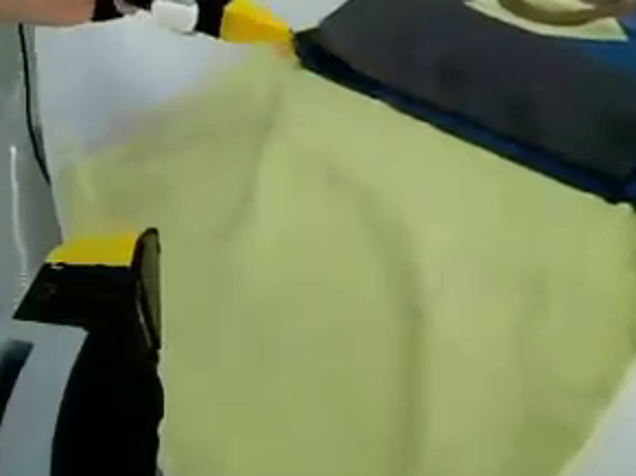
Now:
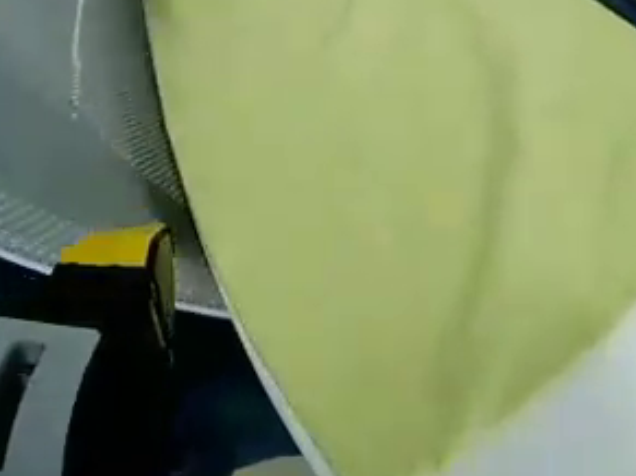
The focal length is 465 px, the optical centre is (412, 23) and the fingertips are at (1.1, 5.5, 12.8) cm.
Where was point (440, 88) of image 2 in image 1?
[343, 279]
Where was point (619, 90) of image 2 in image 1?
[525, 244]
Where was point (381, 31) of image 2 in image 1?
[280, 226]
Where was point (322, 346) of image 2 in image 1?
out of view
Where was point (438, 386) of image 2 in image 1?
out of view
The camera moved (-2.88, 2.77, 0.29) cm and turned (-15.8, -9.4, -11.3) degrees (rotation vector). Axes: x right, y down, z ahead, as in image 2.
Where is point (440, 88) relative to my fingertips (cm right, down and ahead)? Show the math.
Same point in image 1: (343, 279)
Lens distortion: too large to triangulate
Estimated depth ≈ 22.0 cm
Right of the camera = (x − centre x) × depth / focal length = (440 − 412) × 22.0 / 465 = 1.3 cm
Down from the camera = (y − centre y) × depth / focal length = (88 − 23) × 22.0 / 465 = 3.1 cm
From the fingertips = (right, down, depth) − fingertips = (1.3, 3.1, 22.0) − (1.1, 5.5, 12.8) = (0.2, -2.4, 9.2) cm
Is that point where the fingertips would close? no
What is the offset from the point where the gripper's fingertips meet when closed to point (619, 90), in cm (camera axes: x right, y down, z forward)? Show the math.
Same point in image 1: (525, 244)
Lens distortion: too large to triangulate
Estimated depth ≈ 20.9 cm
Right of the camera ≈ 10.1 cm
Down from the camera ≈ 3.3 cm
From the fingertips = (right, down, depth) − fingertips = (10.1, 3.3, 20.9) − (1.1, 5.5, 12.8) = (9.0, -2.2, 8.1) cm
Is that point where the fingertips would close? no
